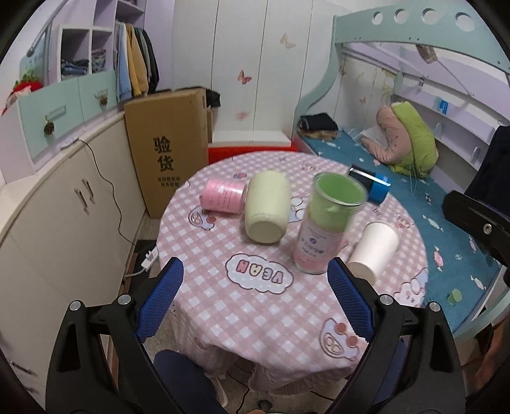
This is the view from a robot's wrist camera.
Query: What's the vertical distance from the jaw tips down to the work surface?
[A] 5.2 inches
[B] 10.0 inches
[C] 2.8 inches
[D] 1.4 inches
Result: A
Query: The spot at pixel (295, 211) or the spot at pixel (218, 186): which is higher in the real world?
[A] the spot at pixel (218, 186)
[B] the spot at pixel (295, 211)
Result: A
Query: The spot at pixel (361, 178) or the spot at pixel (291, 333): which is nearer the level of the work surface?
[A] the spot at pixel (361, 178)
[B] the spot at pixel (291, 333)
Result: B
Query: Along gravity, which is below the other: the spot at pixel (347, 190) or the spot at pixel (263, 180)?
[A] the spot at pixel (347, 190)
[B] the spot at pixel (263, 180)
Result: B
